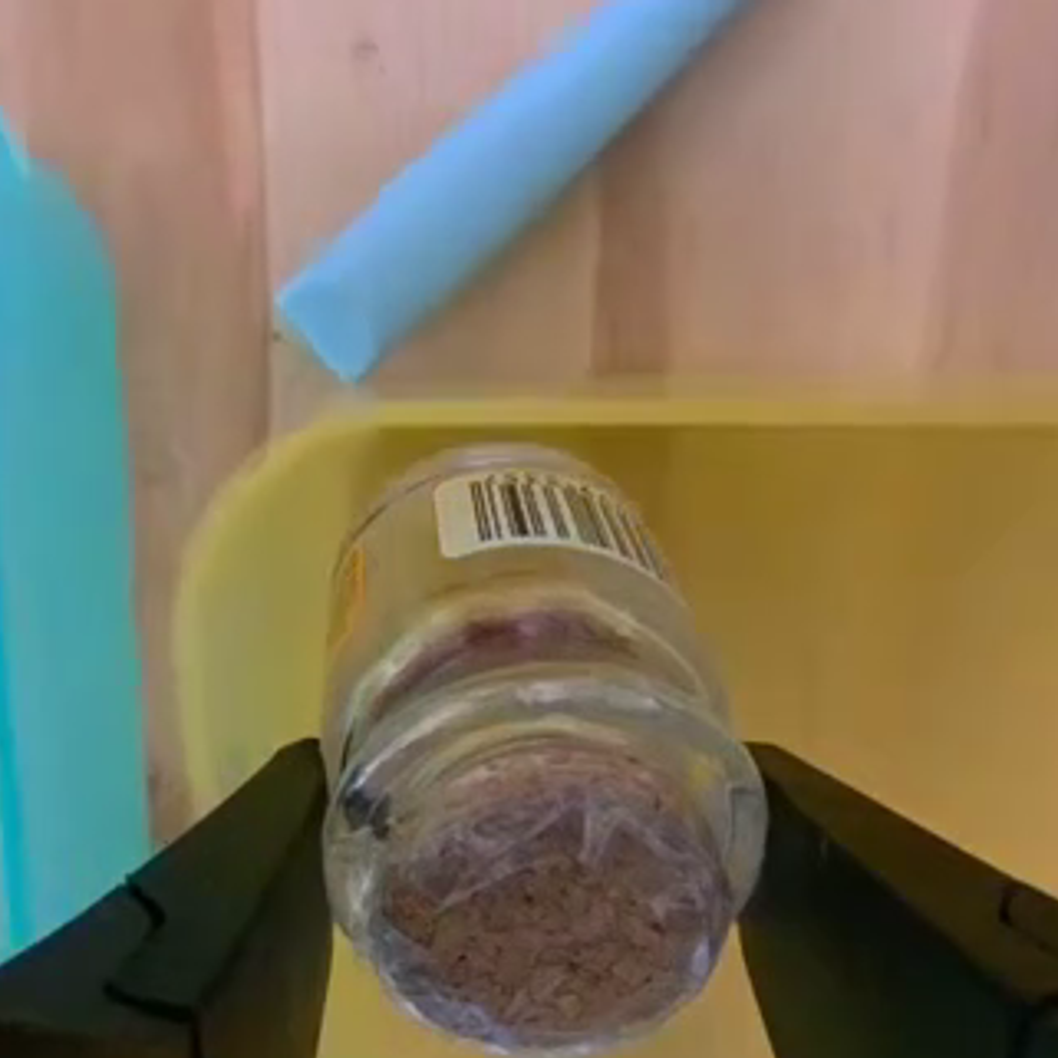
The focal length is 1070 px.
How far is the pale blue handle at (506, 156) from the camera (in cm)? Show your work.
True size ≈ 1.5 cm
Edges: (466, 113), (549, 202)
Size in the image = √((549 - 466)² + (202 - 113)²) = 122 px
Distance from the camera = focal length × true size / size in the image = 1070 × 1.5 / 122 = 13.2 cm
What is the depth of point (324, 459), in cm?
15.0
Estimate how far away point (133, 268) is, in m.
0.142
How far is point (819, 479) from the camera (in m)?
0.154
